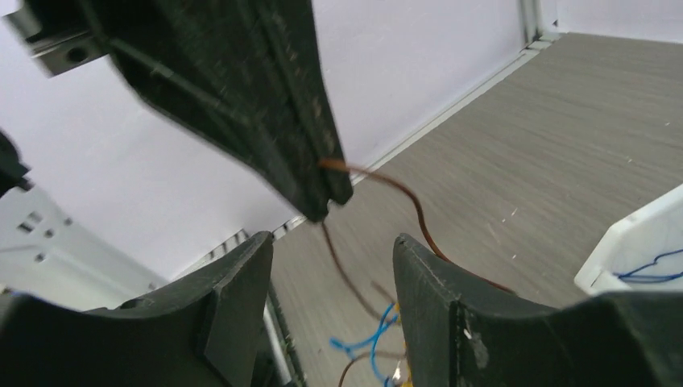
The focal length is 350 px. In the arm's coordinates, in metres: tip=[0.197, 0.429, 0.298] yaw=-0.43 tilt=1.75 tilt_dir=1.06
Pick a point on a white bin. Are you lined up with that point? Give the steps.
White bin: pixel (646, 235)
Going straight down, the gripper lands at: (330, 240)
Gap right in the image ≈ 0.200 m
Gap up in the image ≈ 0.110 m
Image right, in the arm's axes = (cos(yaw), sin(yaw)) = (cos(-0.43), sin(-0.43)) = (0.909, -0.417)
Image up, in the arm's axes = (-sin(yaw), cos(yaw)) = (0.417, 0.909)
Move = gap right * image right + gap up * image up = 0.200 * (0.909, -0.417) + 0.110 * (0.417, 0.909) = (0.228, 0.017) m
Target = tip + move = (0.197, 0.429) + (0.228, 0.017) = (0.425, 0.446) m
Distance to move = sqrt(0.228^2 + 0.017^2) = 0.229 m
Lined up (within 0.02 m)? 0.229 >= 0.02, so no
